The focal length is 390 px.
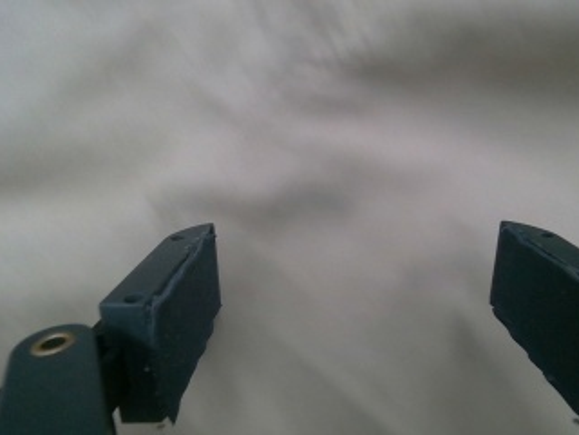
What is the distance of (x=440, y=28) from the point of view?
0.564 feet

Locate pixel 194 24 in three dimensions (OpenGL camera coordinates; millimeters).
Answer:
(-44, 91, -189)

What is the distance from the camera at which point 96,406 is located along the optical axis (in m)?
0.052

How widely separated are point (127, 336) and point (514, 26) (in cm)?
19.2

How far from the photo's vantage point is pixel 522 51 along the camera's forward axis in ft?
0.546

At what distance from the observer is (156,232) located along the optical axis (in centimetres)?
15.6

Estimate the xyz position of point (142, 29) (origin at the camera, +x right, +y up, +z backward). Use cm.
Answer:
(-6.9, 8.8, -19.0)

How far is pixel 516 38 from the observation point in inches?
6.55

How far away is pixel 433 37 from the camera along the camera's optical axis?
172 millimetres

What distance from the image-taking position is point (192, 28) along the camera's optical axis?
0.189 metres

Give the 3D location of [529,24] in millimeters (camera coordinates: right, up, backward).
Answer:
(107, 86, -165)

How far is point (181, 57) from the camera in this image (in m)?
0.186

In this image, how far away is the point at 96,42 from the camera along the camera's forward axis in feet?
0.613
